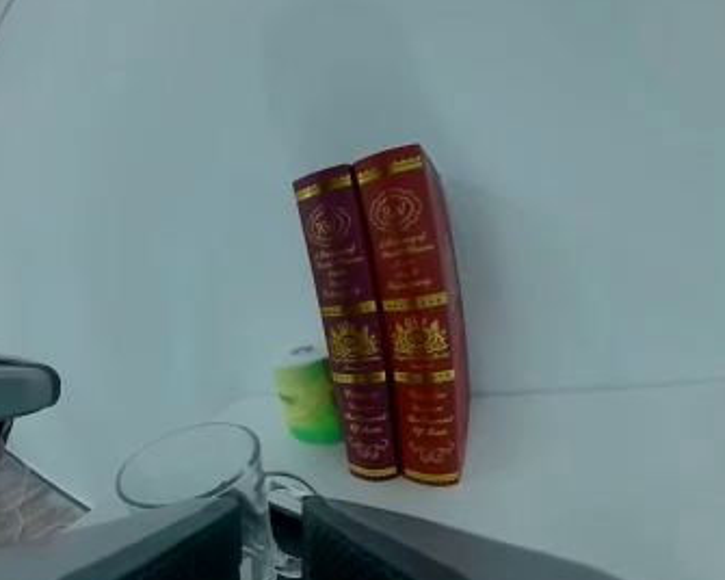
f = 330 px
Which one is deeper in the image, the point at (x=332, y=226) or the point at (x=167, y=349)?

the point at (x=167, y=349)

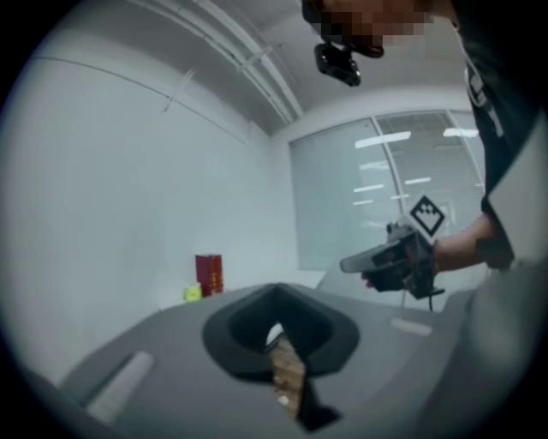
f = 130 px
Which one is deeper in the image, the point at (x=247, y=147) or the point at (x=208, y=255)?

the point at (x=247, y=147)

